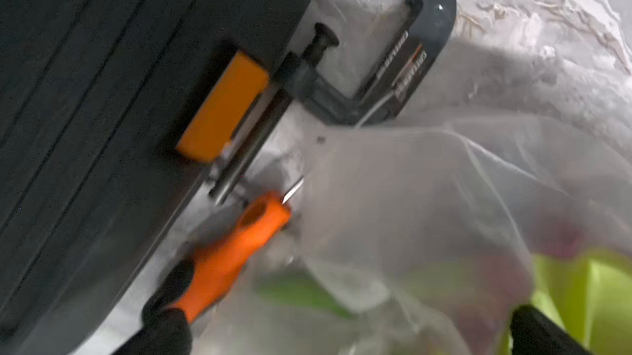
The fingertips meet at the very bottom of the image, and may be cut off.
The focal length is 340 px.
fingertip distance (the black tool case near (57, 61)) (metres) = 0.114
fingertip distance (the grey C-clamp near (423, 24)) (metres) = 0.134
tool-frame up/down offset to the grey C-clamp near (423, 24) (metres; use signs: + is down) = -0.060
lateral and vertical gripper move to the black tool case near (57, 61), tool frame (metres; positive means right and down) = (-0.088, -0.062)
